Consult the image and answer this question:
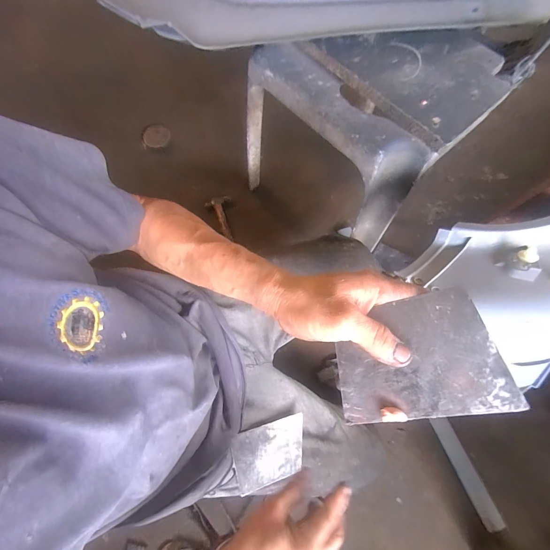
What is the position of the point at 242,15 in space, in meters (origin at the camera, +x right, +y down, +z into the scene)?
(-0.050, -0.406, 0.456)

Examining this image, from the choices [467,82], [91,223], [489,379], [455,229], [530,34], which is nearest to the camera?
[489,379]

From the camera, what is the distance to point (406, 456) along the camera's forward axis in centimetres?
63.4

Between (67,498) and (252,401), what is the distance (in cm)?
26.6

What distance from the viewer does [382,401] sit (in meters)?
0.230

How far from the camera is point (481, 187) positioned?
81.7 centimetres

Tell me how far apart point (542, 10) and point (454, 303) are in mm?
567

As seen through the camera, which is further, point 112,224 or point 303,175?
point 303,175

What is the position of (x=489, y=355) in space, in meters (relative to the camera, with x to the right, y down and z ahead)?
(0.148, 0.055, 0.202)

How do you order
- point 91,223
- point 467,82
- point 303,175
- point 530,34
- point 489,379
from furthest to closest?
point 303,175, point 530,34, point 467,82, point 91,223, point 489,379

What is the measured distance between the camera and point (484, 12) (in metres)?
0.449

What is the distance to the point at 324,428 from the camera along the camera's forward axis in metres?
0.506

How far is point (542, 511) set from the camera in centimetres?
64.5

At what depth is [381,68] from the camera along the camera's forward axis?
1.378ft

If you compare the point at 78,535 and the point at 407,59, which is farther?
the point at 407,59

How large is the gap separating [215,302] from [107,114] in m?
0.792

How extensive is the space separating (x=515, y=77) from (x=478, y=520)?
0.828 metres

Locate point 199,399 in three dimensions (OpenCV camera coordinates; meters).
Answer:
(-0.096, 0.157, 0.369)

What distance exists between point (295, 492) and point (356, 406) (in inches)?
6.60

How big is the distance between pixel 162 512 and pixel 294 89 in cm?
63.0

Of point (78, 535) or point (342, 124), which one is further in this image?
point (342, 124)

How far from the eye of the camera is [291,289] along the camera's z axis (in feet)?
0.766

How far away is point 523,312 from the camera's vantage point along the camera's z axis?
0.302 metres
